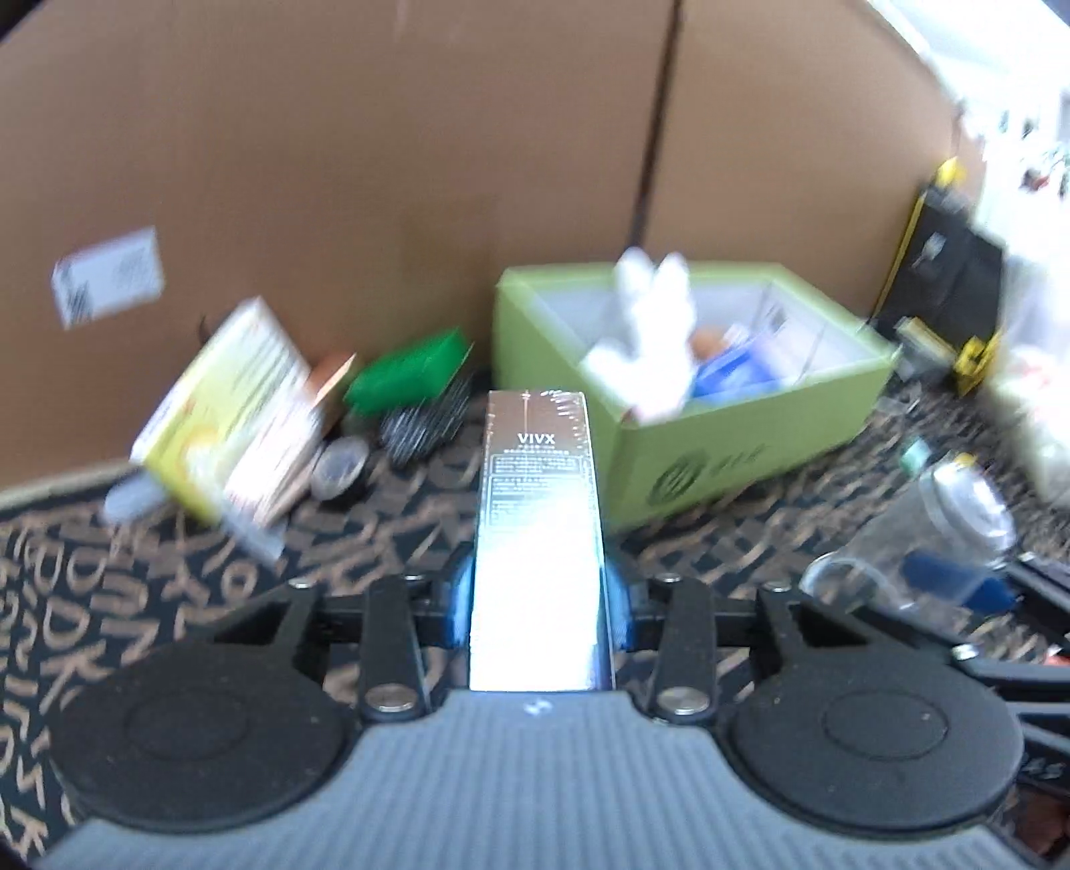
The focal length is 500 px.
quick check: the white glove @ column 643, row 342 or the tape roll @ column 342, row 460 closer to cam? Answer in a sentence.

Of the tape roll @ column 342, row 460 and the white glove @ column 643, row 342, the one nearer the lens is the tape roll.

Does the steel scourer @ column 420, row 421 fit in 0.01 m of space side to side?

No.

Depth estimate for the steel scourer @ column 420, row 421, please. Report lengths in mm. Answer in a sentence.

From the viewpoint of this photo, the steel scourer @ column 420, row 421 is 301 mm away.

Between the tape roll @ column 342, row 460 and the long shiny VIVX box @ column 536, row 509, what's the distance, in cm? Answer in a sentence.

The tape roll @ column 342, row 460 and the long shiny VIVX box @ column 536, row 509 sit about 18.1 cm from each other.

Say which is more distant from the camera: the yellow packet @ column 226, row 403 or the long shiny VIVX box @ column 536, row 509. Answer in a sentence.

Between the yellow packet @ column 226, row 403 and the long shiny VIVX box @ column 536, row 509, the one lying at greater depth is the yellow packet.

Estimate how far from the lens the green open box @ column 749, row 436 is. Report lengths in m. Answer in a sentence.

Seen from the camera, the green open box @ column 749, row 436 lies at a depth of 0.277 m.

